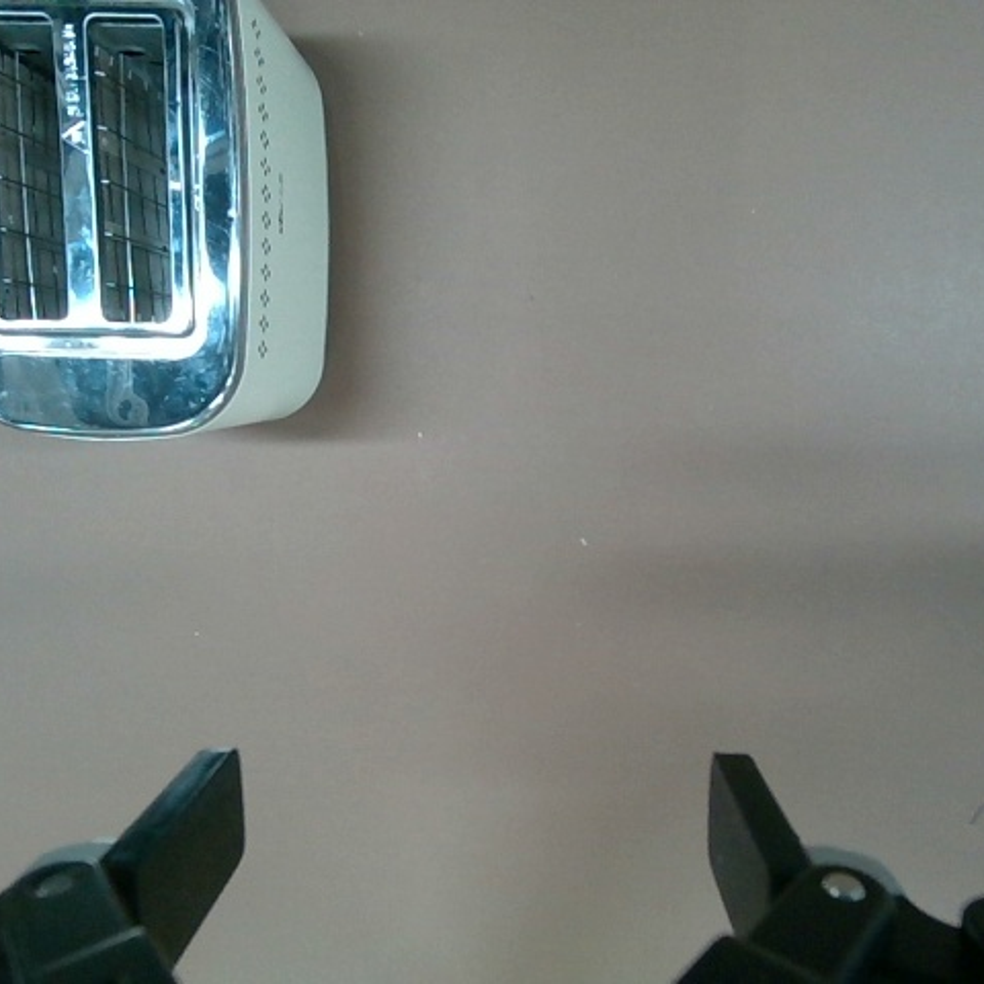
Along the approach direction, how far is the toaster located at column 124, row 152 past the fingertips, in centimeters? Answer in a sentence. Along the tool axis, the toaster located at column 124, row 152 sits beyond the tool tip by 25.6 centimeters.
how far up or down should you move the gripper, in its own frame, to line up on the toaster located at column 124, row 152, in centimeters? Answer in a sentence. In the gripper frame, the vertical correction needed to align with the toaster located at column 124, row 152 is 21.8 centimeters up.
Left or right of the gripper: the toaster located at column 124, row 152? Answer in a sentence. Measured against the claw, the toaster located at column 124, row 152 lies left.
